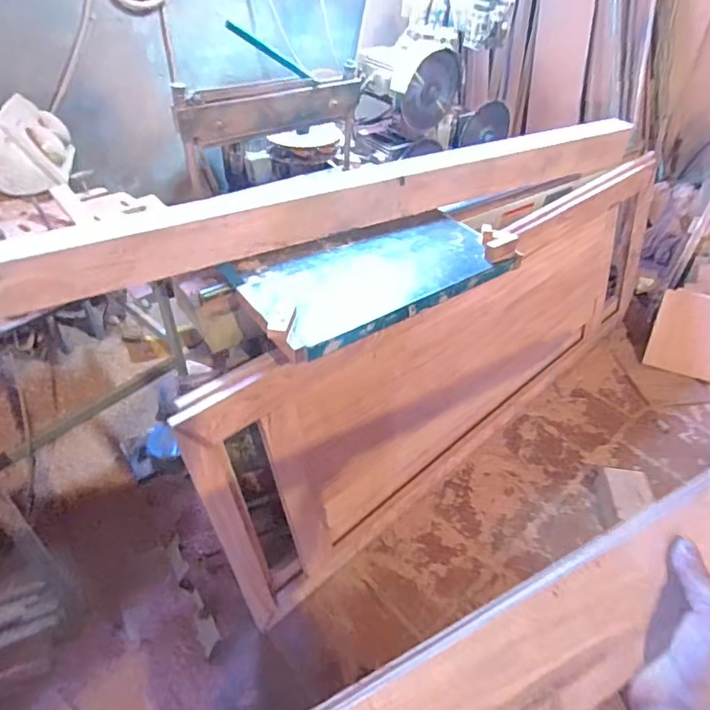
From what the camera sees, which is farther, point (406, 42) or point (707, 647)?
point (406, 42)

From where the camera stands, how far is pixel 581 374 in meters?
2.128

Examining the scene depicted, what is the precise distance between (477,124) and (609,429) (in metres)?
1.297

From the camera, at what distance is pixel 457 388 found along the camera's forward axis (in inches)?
66.59

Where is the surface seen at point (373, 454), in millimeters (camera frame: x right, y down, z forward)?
(54, 293, 1470)

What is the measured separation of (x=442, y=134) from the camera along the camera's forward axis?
197.5 cm

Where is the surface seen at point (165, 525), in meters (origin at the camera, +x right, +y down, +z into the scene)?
(-0.592, 0.533, 1.552)

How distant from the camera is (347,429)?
133.0 centimetres

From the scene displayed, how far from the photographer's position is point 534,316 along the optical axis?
6.275 ft

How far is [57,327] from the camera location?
6.555 feet

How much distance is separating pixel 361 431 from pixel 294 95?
91.1 centimetres

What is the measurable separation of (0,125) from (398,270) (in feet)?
4.011

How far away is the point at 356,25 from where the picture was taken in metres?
2.211

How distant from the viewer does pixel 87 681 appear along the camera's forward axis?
1255 millimetres

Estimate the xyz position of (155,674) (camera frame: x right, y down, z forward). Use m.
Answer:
(-0.524, 0.837, 1.302)

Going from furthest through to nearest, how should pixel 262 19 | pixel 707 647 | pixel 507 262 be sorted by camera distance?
1. pixel 262 19
2. pixel 507 262
3. pixel 707 647

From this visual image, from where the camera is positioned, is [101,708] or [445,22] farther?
[445,22]

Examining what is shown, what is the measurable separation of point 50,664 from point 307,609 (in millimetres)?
660

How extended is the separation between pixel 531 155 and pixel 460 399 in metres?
0.803

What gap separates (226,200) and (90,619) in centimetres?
122.4

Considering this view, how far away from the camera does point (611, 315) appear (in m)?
2.369

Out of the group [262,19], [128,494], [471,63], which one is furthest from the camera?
[471,63]

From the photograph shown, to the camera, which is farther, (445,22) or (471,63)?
(471,63)
